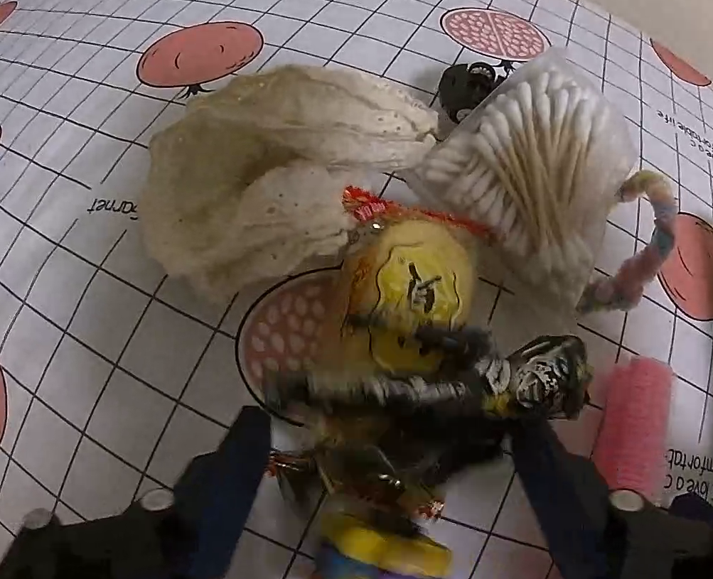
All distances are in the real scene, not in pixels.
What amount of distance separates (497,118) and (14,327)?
0.693 ft

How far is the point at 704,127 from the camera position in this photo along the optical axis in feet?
0.729

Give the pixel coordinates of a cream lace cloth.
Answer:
[261, 177]

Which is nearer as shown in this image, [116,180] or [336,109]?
[336,109]

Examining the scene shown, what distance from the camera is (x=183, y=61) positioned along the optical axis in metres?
0.204

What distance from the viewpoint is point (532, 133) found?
0.446 ft

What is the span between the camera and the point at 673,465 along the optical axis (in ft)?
0.455

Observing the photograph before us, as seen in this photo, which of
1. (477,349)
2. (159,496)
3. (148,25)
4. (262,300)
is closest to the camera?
(159,496)

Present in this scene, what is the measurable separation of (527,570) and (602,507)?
0.269 feet

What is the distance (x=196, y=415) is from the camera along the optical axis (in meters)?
0.139

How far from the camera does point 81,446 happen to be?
13.1 centimetres

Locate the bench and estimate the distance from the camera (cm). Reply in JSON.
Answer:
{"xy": [34, 241], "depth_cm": 16.0}

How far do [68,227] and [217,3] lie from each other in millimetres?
172

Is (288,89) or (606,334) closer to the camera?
(288,89)

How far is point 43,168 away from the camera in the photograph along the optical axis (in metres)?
0.175

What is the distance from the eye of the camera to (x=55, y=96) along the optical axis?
19.4cm

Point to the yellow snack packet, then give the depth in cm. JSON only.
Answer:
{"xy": [410, 298], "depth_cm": 12.9}

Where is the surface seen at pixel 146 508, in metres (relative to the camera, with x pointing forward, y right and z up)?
(0.070, -0.042, -0.042)

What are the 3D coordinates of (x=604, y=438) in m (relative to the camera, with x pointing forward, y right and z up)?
(0.132, 0.088, -0.053)

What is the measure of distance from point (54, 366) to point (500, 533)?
179 mm
